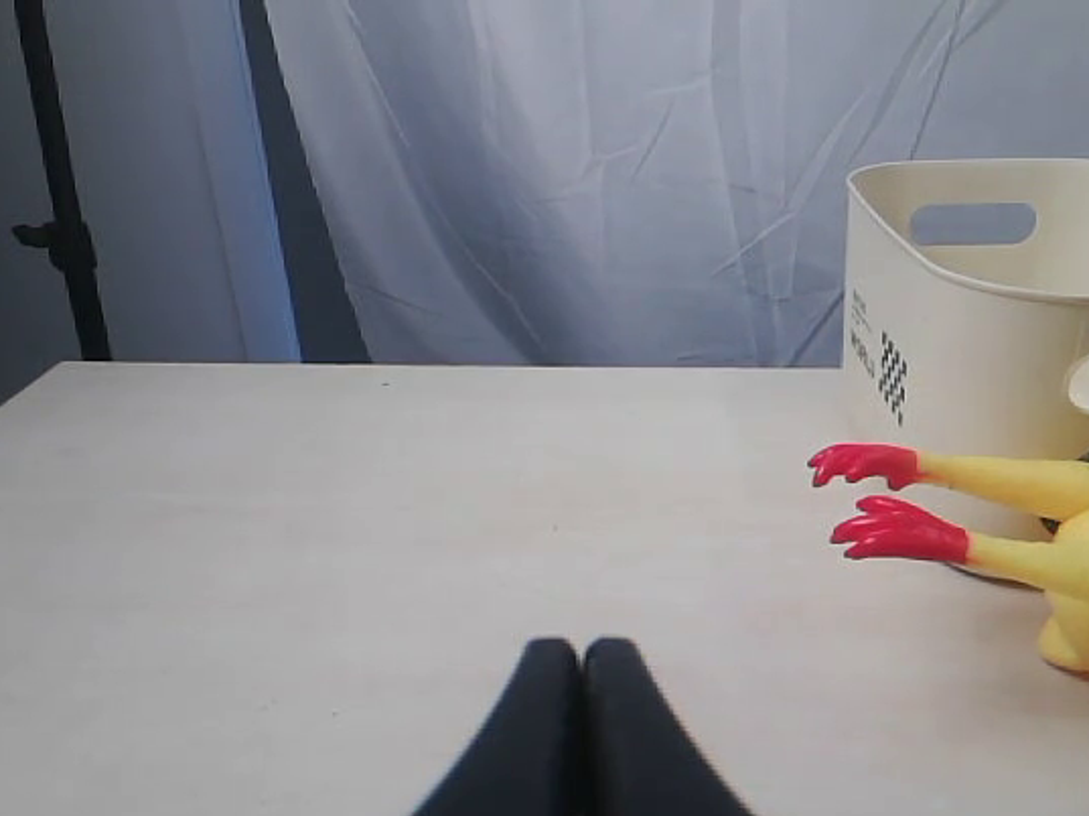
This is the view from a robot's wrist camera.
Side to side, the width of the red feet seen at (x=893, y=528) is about 2.1cm.
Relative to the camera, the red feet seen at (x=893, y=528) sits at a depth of 35.3cm.
